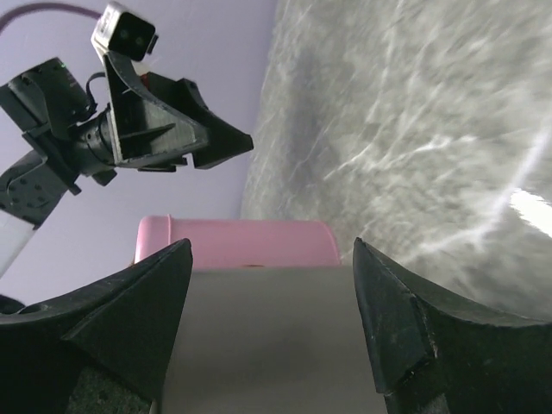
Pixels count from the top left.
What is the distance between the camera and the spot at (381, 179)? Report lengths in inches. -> 9.1 in.
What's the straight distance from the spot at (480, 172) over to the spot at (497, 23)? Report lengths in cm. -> 6.6 cm.
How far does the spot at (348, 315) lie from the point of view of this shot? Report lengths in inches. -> 7.0 in.
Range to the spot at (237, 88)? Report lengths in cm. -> 59.0 cm.
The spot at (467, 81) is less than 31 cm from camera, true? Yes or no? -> Yes.
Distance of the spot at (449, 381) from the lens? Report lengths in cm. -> 6.3 cm.
